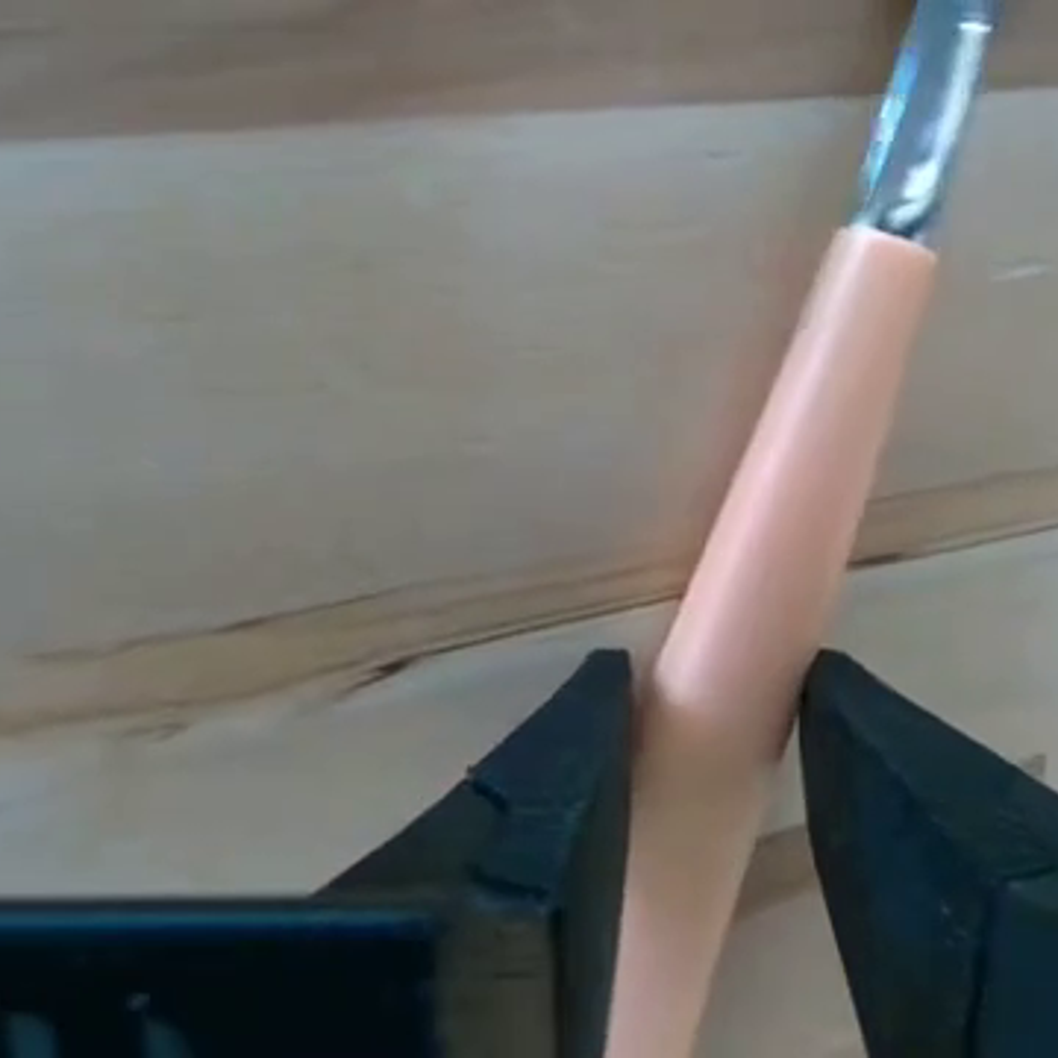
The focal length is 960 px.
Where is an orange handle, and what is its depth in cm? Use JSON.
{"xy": [765, 583], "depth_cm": 9.7}
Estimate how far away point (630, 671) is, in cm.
10.2
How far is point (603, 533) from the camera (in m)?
0.10
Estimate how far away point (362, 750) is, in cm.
10.2
